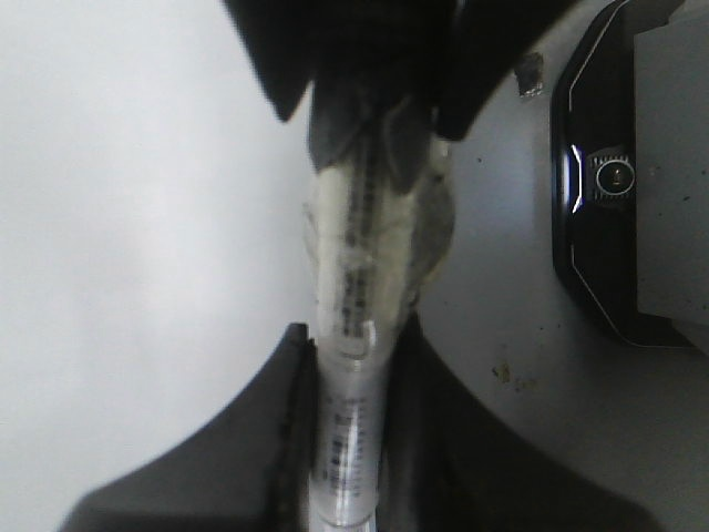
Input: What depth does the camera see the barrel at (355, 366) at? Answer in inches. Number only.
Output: 4.0
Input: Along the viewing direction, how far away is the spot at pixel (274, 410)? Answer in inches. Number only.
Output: 3.3
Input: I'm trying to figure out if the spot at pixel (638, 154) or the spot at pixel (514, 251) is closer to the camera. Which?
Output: spot at pixel (638, 154)
